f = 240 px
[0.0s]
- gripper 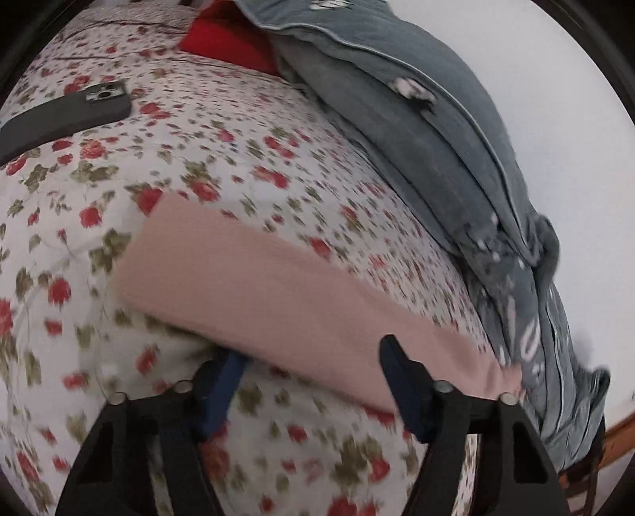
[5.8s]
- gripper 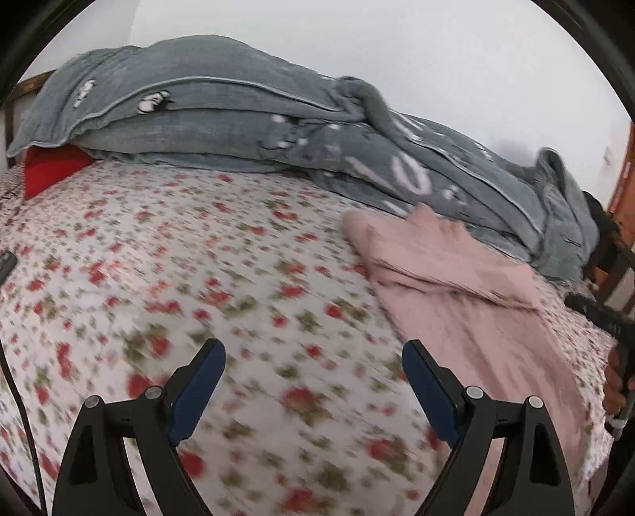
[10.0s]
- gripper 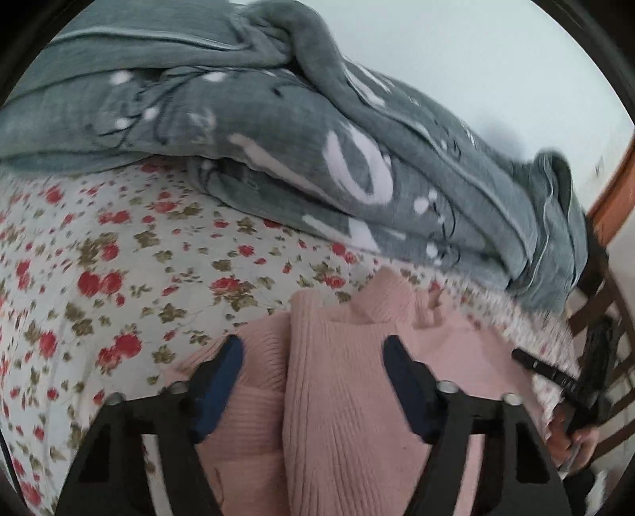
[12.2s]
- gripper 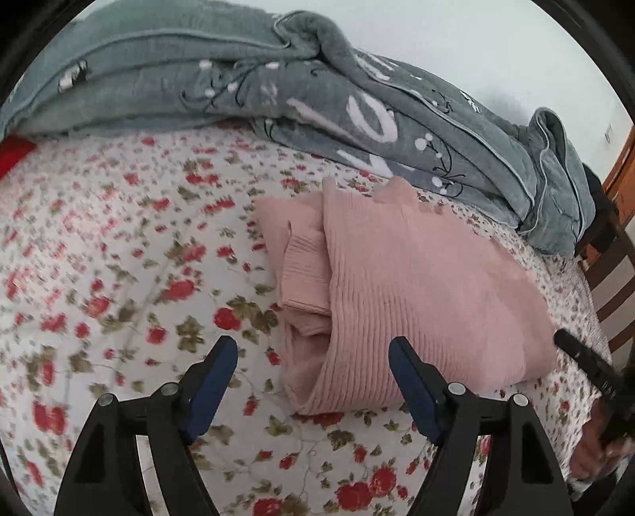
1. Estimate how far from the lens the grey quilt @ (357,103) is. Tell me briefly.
28.4 centimetres from the camera.
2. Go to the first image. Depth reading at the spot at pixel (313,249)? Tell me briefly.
The depth is 18.1 centimetres.
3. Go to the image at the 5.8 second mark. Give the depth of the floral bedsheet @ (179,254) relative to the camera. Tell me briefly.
It's roughly 23.6 centimetres from the lens.
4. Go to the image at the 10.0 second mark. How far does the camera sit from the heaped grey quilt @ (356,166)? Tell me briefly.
The heaped grey quilt @ (356,166) sits about 21.7 centimetres away.
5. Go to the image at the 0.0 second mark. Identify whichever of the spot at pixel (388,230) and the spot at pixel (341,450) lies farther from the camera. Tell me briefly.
The spot at pixel (388,230), I'd say.
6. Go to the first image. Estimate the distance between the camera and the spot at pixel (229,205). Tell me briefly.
Somewhere near 15.0 centimetres.
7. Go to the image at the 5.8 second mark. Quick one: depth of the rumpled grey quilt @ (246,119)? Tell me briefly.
35.2 centimetres, roughly.
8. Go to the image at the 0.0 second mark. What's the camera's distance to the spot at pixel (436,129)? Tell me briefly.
Close to 28.0 centimetres.
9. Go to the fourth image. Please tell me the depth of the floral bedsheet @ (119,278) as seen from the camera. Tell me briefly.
It's roughly 15.0 centimetres from the lens.
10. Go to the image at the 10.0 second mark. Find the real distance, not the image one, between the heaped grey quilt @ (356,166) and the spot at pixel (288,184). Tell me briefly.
Somewhere around 7.1 centimetres.
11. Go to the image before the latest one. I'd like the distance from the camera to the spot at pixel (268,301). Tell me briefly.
19.3 centimetres, roughly.
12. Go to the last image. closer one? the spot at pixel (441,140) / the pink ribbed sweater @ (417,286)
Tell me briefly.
Should be the pink ribbed sweater @ (417,286).
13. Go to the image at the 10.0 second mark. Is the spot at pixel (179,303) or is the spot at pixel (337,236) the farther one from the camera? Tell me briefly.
I think the spot at pixel (337,236).
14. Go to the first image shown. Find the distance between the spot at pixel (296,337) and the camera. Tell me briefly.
Estimated at 13.1 centimetres.
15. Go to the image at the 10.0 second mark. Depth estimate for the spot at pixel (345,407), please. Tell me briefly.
The spot at pixel (345,407) sits about 12.9 centimetres away.
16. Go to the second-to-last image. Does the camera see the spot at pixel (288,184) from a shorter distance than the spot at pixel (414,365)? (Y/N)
N
